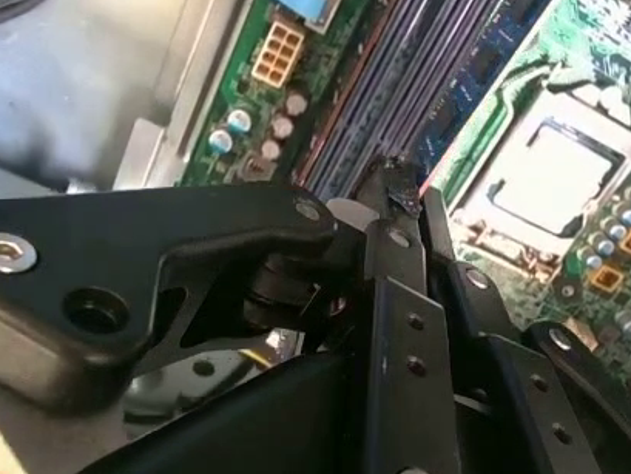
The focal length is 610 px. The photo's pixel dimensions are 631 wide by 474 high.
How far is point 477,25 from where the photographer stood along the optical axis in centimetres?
18.7

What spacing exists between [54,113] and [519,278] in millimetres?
187

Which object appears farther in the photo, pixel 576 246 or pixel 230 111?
pixel 576 246

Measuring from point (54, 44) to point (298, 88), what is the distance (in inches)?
3.55

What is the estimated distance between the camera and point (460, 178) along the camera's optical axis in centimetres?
21.7

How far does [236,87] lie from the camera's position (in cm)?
20.6

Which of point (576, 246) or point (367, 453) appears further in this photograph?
point (576, 246)

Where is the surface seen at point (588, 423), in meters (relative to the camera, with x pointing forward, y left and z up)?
(0.098, -0.046, -0.031)

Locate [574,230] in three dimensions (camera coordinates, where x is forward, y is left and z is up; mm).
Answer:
(221, -97, 2)

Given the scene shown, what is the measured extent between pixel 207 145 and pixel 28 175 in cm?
7.8

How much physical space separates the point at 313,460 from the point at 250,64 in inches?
6.20

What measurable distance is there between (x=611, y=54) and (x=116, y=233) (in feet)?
0.577

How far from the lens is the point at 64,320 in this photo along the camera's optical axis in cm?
6.9

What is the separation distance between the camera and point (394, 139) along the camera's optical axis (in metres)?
0.206

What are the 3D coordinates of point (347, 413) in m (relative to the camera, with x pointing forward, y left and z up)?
(0.078, -0.004, -0.022)

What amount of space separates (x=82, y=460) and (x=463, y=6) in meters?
0.167

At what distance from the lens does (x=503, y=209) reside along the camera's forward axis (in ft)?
0.717

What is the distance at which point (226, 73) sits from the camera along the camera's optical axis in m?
0.206

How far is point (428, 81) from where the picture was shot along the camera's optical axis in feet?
0.644

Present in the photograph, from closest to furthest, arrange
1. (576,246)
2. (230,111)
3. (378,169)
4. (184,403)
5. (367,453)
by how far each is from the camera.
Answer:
(367,453) → (378,169) → (230,111) → (576,246) → (184,403)

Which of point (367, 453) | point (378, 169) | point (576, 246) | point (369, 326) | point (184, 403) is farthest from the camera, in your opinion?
point (184, 403)

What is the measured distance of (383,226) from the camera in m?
0.126
